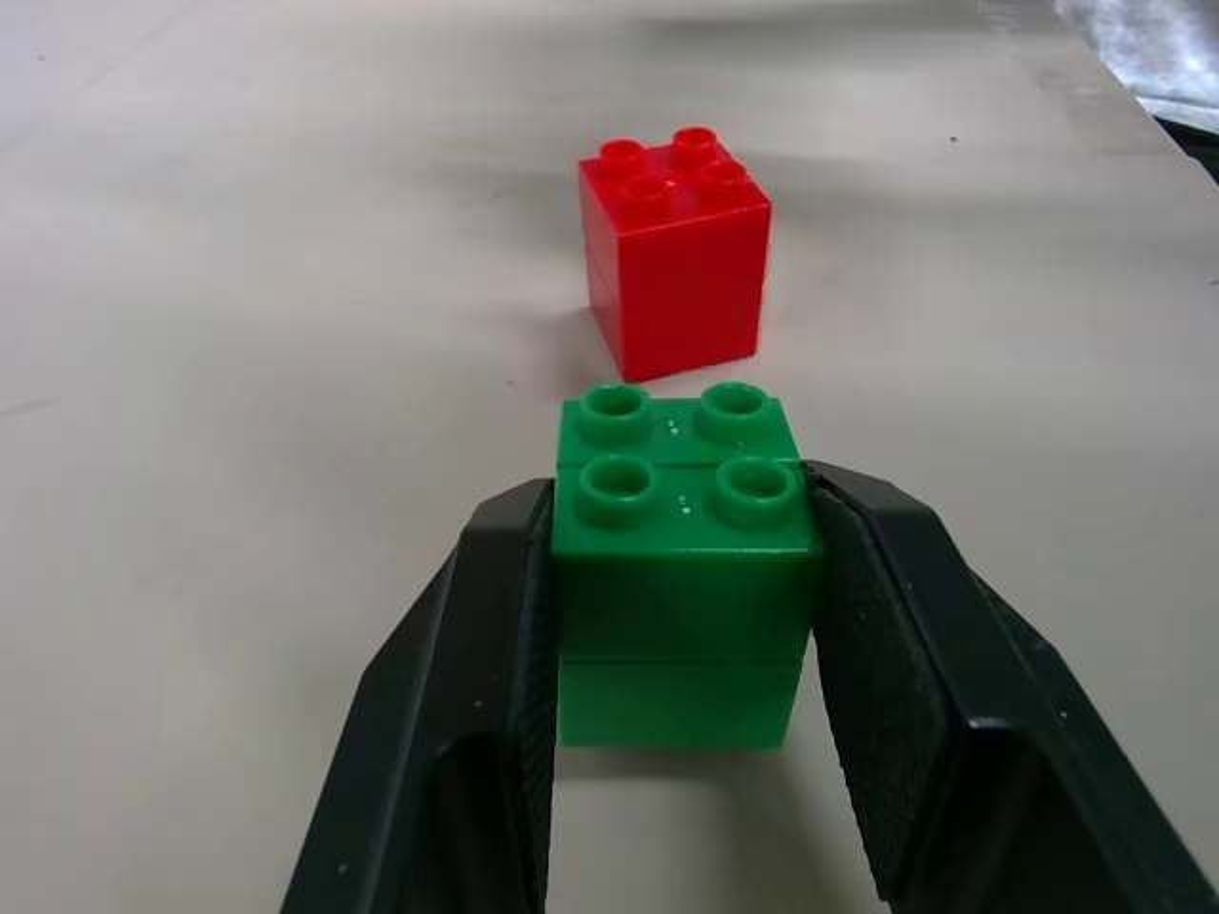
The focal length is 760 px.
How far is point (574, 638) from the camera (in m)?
0.090
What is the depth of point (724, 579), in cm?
8.3
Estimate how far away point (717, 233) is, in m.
0.141
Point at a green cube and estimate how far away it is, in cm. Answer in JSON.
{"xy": [682, 570], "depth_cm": 8.3}
